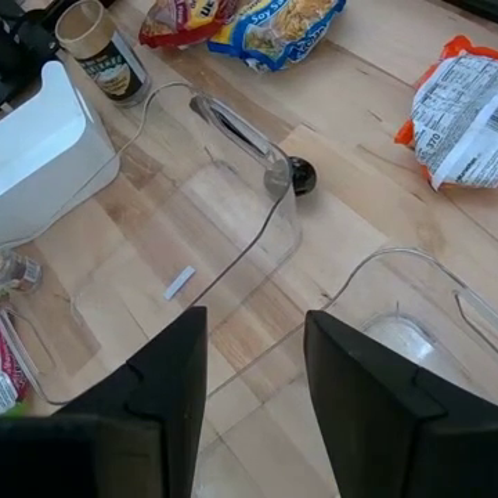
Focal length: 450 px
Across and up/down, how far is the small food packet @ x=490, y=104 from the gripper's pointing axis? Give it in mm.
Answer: right: 209 mm, up: 41 mm
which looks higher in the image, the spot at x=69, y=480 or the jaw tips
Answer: the jaw tips
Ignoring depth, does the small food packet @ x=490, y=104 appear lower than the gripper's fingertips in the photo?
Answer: no
